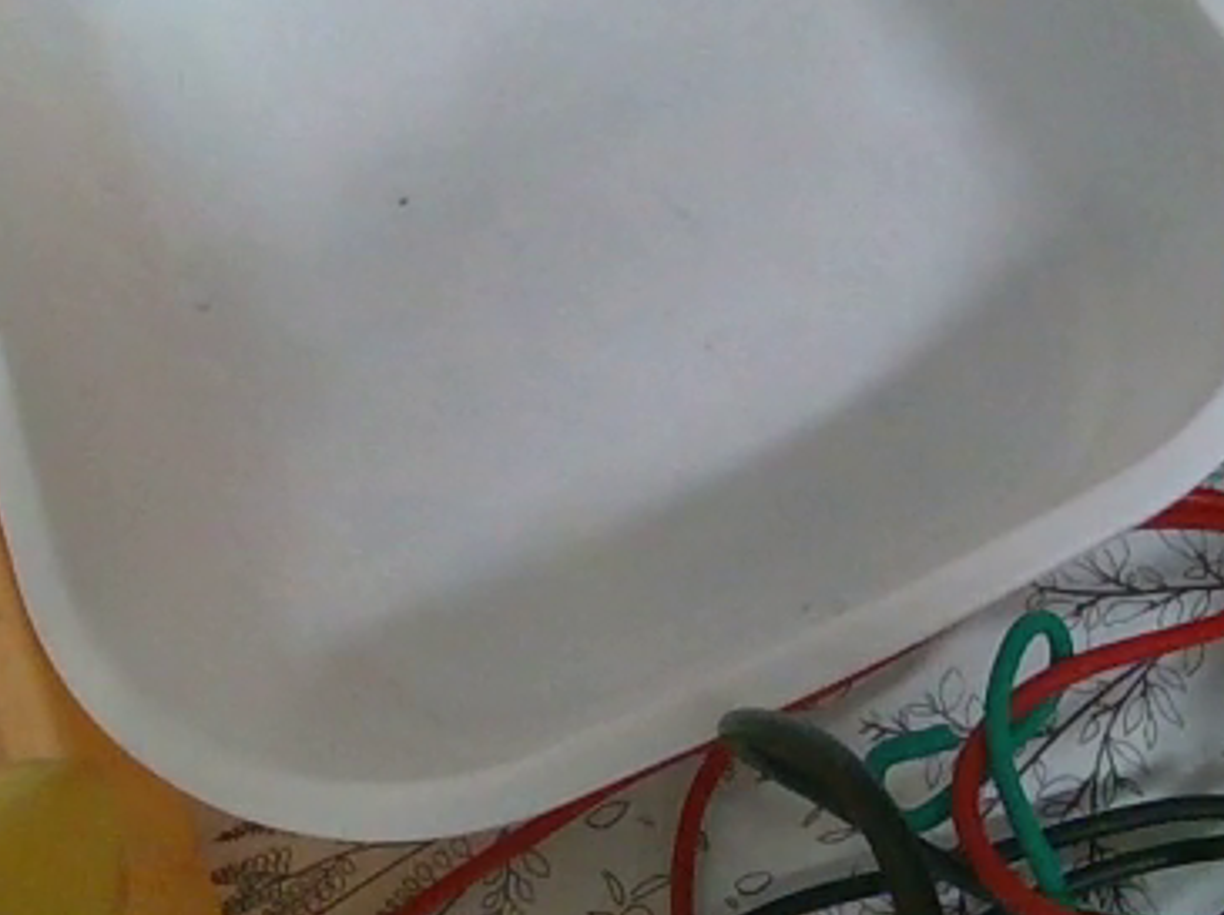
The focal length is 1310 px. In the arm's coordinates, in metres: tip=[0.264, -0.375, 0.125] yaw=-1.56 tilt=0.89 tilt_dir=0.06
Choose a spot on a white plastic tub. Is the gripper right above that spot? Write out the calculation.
White plastic tub: pixel (608, 169)
Where the gripper would land: (734, 882)
Error right in the picture ≈ -0.019 m
Error up in the picture ≈ 0.117 m
Picture right, in the arm's axes = (cos(yaw), sin(yaw)) = (cos(-1.56), sin(-1.56)) = (0.011, -1.000)
Picture up, in the arm's axes = (-sin(yaw), cos(yaw)) = (1.000, 0.011)
Move = error right × picture right + error up × picture up = -0.019 × (0.011, -1.000) + 0.117 × (1.000, 0.011) = (0.117, 0.020) m
Target = tip + move = (0.264, -0.375) + (0.117, 0.020) = (0.381, -0.355) m
Length of the move = √(0.117² + 0.020²) = 0.119 m
Lined up (within 0.02 m)? 0.119 ≥ 0.02, so no
